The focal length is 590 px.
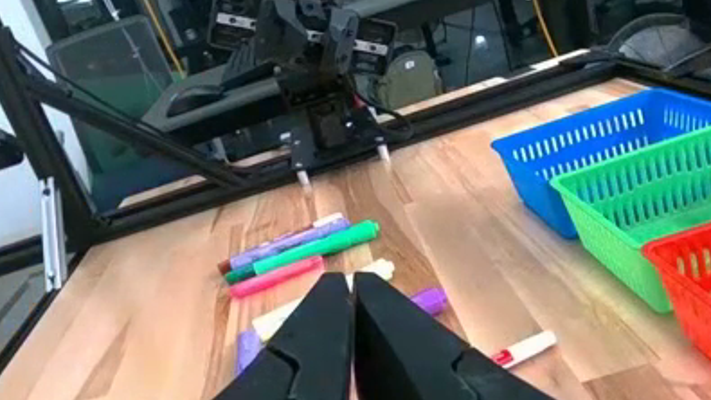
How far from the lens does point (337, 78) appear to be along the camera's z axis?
718mm

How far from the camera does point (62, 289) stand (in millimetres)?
646

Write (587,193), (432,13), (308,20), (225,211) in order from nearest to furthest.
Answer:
(587,193), (308,20), (225,211), (432,13)

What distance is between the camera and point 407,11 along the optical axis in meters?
1.106

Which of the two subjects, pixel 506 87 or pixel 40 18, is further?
pixel 40 18

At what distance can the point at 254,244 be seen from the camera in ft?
2.010

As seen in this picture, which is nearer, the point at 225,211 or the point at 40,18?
the point at 225,211

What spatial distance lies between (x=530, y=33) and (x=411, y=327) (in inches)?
128.68

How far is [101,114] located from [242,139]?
428mm

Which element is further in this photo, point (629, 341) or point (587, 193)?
point (587, 193)

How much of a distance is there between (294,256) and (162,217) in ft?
0.997

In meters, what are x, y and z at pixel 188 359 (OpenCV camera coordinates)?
(-0.132, 0.125, 0.451)

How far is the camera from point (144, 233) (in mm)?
736

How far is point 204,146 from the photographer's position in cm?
112.5

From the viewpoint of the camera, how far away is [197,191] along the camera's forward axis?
31.63 inches

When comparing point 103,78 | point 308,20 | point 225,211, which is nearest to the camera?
point 308,20

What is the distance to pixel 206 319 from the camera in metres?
0.499

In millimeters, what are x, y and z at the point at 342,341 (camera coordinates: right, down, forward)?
(-2, 19, 77)

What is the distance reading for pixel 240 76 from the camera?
117.0 centimetres

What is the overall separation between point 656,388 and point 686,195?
17.9 centimetres

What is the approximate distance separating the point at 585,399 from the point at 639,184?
17.9 cm

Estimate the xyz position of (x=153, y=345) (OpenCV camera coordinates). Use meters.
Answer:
(-0.172, 0.123, 0.485)

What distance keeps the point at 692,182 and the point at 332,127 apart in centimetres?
42.8
